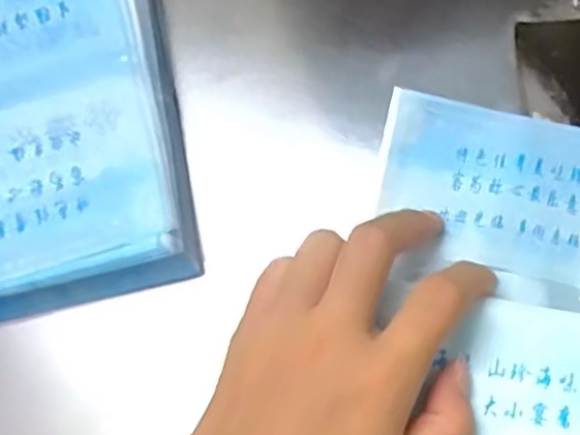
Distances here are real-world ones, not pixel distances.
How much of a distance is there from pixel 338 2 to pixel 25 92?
144 mm

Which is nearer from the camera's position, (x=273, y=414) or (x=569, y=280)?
(x=273, y=414)

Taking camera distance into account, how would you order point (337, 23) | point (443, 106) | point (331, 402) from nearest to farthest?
1. point (331, 402)
2. point (443, 106)
3. point (337, 23)

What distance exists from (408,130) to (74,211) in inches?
5.64

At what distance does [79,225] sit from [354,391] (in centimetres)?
13.9

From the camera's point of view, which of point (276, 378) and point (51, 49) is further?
point (51, 49)

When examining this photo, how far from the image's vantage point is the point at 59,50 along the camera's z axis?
0.310 meters

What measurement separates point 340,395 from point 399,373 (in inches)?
0.86

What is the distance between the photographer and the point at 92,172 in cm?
28.9

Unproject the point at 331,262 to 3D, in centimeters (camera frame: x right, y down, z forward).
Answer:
(1.6, 1.7, 23.7)

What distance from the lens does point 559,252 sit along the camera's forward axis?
25.8cm

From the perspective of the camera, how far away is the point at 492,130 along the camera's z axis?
0.918ft

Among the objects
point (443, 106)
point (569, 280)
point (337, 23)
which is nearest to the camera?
point (569, 280)

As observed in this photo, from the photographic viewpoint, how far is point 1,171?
0.969 feet

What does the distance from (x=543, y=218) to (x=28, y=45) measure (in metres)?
0.236

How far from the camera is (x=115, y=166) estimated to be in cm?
28.4

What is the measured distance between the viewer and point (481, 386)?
9.35 inches

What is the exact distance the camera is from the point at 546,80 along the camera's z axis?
0.327 metres

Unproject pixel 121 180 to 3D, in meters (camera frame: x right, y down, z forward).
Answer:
(-0.066, -0.014, 0.281)

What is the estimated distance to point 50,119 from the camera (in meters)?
0.297

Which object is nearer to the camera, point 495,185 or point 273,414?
point 273,414

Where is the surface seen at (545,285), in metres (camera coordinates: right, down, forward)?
(0.107, 0.028, 0.254)

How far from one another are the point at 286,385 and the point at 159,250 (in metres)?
0.084
